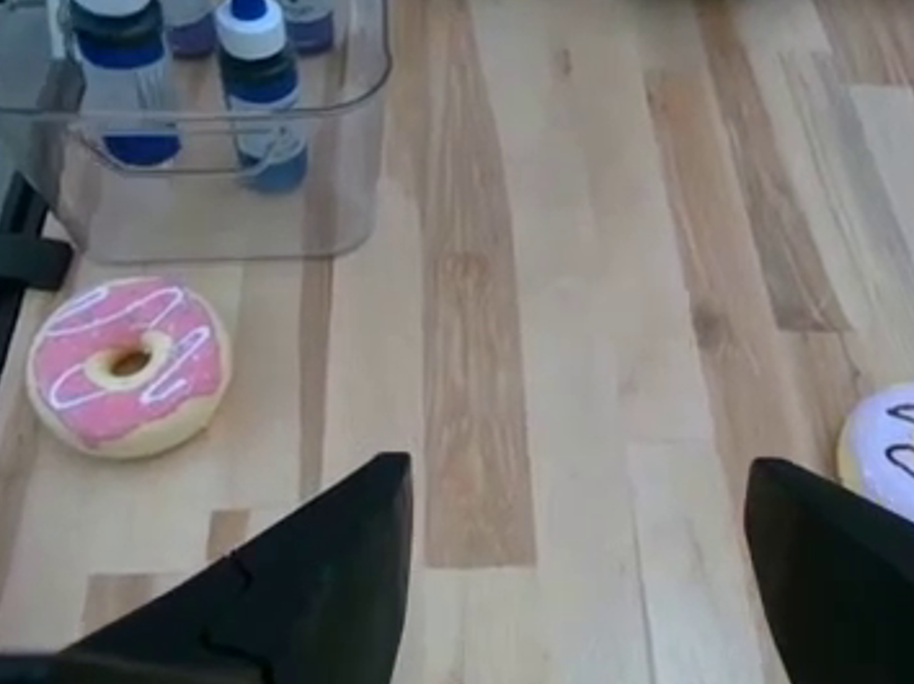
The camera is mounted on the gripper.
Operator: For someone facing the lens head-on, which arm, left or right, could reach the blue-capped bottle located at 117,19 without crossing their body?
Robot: right
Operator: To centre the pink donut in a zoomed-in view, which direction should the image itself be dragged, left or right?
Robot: right
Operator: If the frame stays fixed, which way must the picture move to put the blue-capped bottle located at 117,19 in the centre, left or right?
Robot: right
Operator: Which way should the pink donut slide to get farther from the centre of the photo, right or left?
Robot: left
